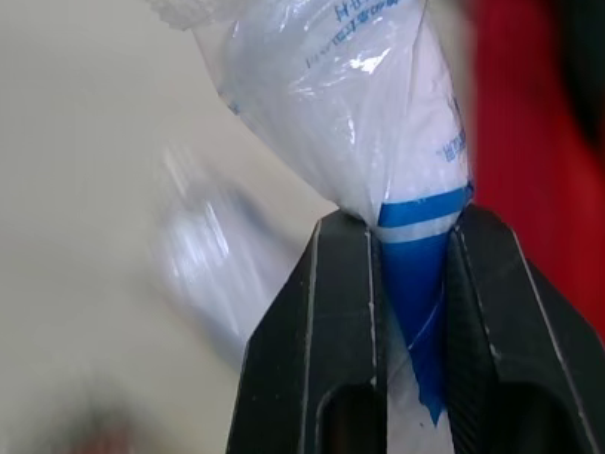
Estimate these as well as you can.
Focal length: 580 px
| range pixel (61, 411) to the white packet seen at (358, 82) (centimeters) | 11.4 |
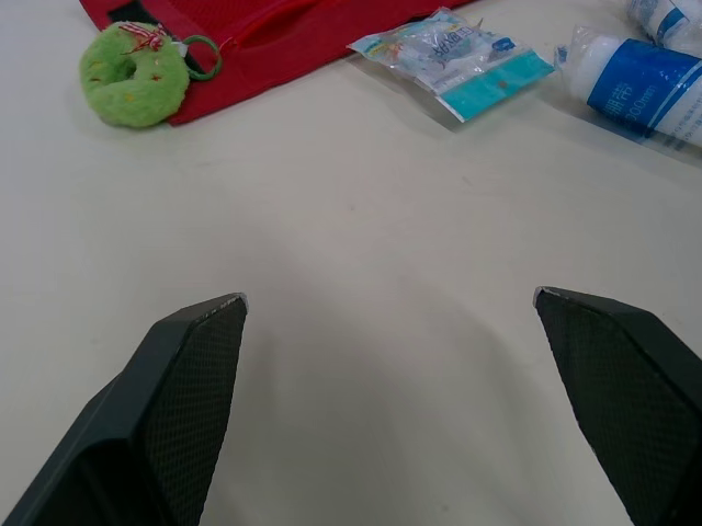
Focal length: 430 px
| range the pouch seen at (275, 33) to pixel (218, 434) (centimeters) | 23.8 |
